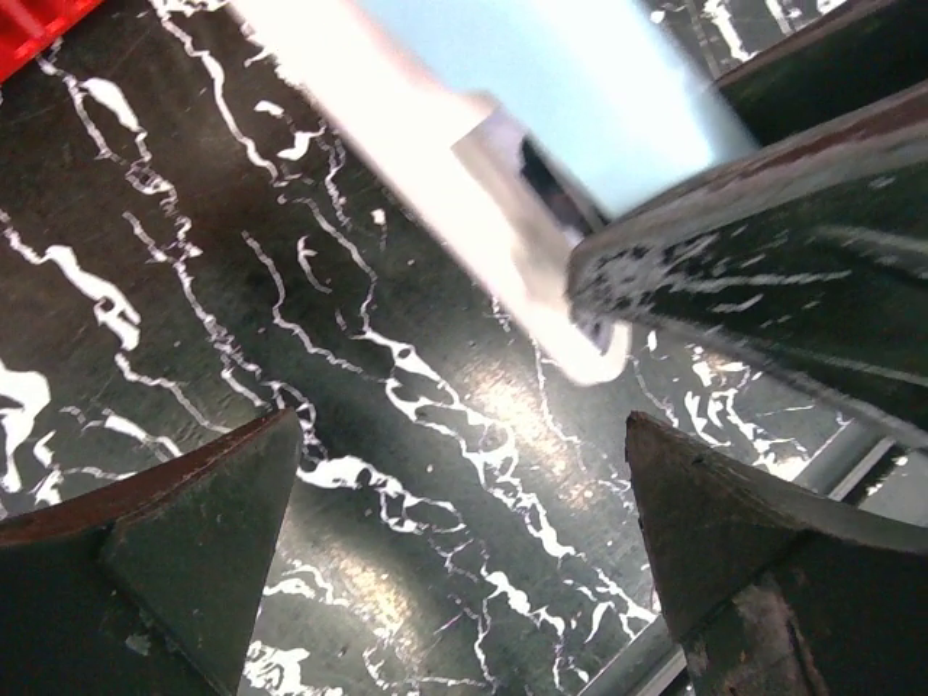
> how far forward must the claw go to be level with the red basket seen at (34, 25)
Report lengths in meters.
0.146 m
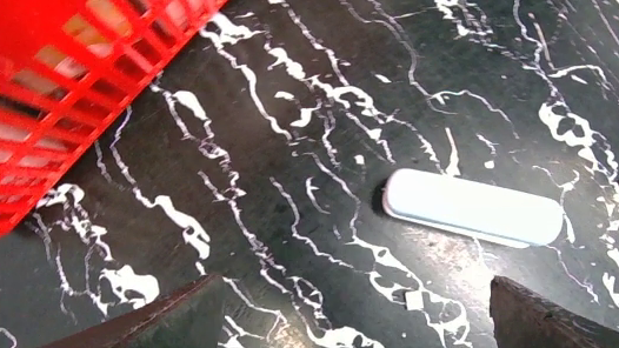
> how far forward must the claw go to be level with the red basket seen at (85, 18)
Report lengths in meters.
0.125 m
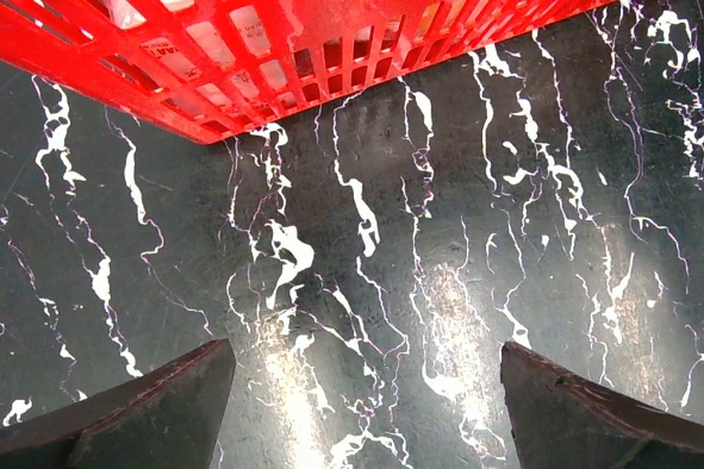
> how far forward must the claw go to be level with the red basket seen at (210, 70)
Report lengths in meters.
0.103 m
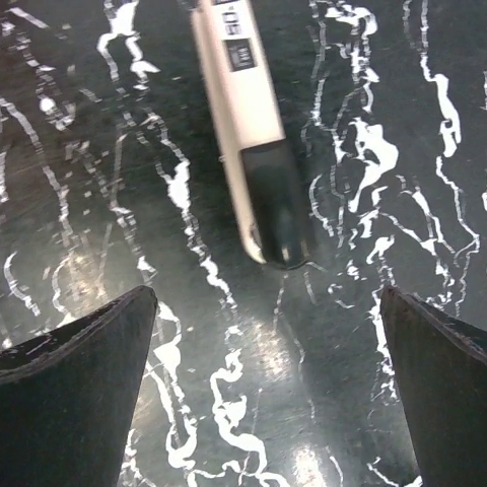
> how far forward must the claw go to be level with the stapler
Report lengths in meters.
0.065 m
